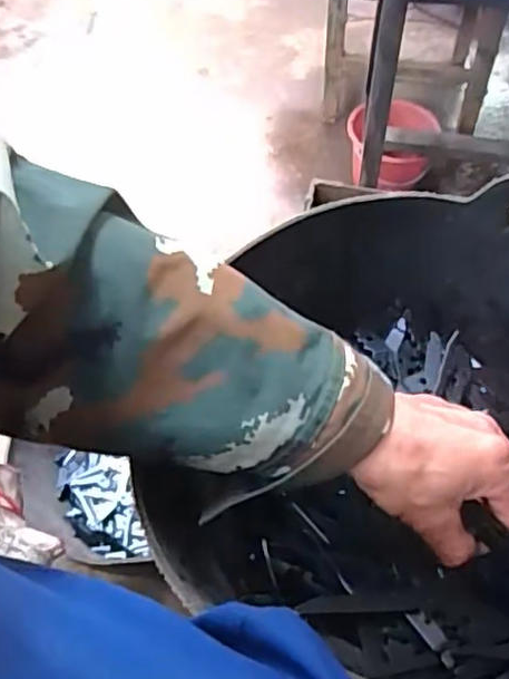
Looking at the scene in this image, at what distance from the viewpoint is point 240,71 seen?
214.8cm

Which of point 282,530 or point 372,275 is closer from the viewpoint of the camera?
point 282,530

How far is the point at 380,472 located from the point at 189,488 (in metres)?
0.15

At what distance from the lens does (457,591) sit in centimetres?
41.5

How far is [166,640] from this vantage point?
26.1cm

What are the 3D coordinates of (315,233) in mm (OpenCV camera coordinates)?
(47, -80, 519)

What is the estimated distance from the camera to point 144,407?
1.137 feet

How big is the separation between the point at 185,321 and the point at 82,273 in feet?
0.17

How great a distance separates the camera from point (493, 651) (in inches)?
15.53

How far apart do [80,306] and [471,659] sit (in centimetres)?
29.5

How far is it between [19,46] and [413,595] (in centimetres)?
231.5

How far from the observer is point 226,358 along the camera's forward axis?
0.35 meters

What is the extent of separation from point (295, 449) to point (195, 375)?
0.07 m

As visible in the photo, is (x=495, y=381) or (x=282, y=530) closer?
(x=282, y=530)

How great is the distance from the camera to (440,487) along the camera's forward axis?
364 millimetres

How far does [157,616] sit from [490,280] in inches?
15.83

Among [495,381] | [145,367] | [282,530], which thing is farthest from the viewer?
[495,381]

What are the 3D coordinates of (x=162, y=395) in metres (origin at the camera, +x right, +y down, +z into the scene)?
(-0.045, 0.028, 0.346)

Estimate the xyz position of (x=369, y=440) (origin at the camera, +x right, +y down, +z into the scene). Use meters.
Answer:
(0.060, 0.053, 0.356)

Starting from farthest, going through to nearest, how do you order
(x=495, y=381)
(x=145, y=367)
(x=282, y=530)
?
(x=495, y=381)
(x=282, y=530)
(x=145, y=367)

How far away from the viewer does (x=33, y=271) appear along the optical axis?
0.30 meters

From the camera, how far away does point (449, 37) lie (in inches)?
84.25
